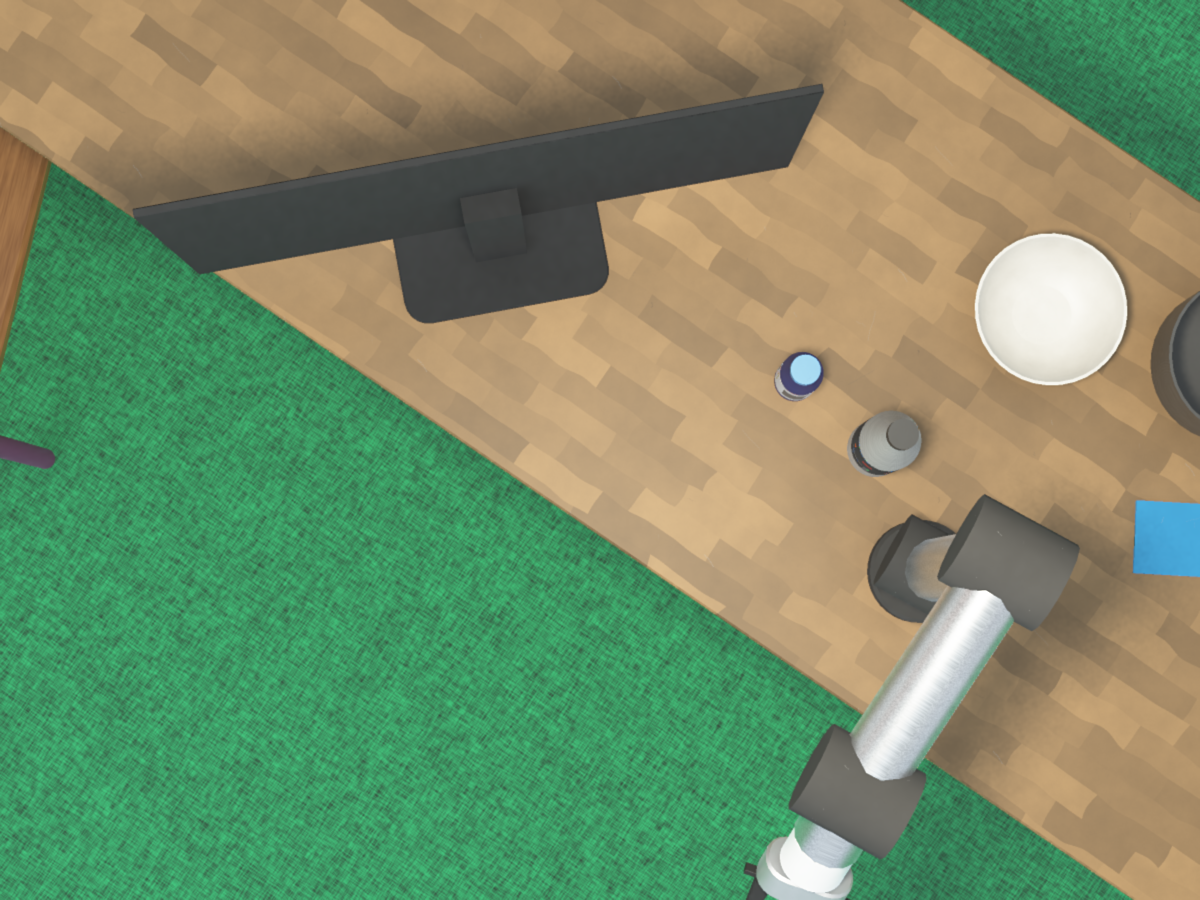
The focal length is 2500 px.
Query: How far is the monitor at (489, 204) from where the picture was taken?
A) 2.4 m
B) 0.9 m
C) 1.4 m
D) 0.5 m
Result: A
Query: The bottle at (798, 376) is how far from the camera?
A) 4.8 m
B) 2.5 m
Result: B
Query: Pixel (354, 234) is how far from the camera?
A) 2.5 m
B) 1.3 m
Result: A
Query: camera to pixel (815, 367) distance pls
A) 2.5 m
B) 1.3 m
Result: A
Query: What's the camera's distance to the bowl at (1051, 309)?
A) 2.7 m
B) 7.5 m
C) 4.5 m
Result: A
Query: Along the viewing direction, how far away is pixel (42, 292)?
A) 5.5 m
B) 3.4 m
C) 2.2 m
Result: B
